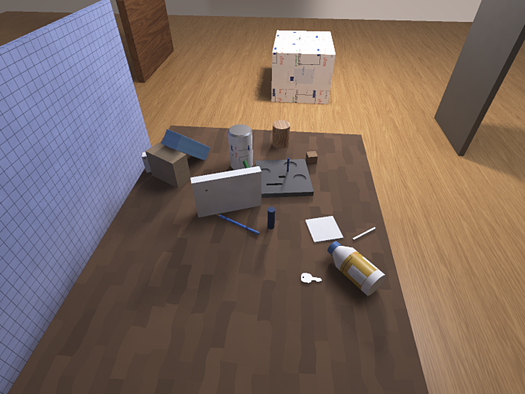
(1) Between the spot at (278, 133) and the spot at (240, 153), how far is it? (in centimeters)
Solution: 16.8
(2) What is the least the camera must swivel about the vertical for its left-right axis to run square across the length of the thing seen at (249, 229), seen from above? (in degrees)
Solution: 59
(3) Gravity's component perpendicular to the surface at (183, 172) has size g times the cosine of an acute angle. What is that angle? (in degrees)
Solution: 90
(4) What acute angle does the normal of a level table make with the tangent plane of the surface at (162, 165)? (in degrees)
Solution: 0
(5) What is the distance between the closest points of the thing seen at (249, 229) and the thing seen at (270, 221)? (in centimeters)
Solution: 2.7
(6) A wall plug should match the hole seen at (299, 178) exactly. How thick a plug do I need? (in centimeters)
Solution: 3.6
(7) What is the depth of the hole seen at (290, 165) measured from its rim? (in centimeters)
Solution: 0.4
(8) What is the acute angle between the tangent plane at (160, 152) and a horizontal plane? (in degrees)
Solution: 0
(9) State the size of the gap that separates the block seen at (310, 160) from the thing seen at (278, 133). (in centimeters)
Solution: 8.5
